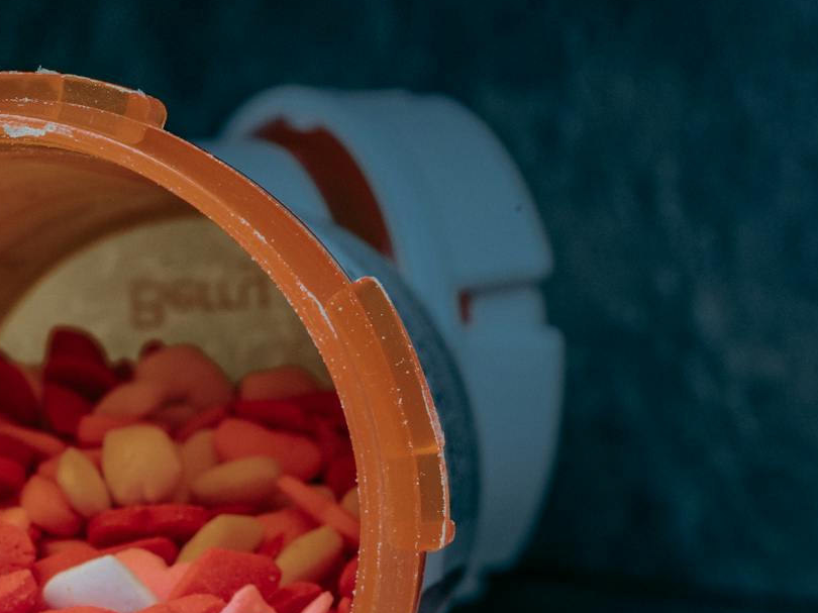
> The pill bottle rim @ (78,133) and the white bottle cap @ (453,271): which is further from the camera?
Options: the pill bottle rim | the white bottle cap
the white bottle cap
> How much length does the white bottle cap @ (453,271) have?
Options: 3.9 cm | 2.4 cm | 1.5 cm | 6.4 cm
3.9 cm
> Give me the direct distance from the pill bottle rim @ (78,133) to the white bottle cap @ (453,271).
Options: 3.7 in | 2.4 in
3.7 in
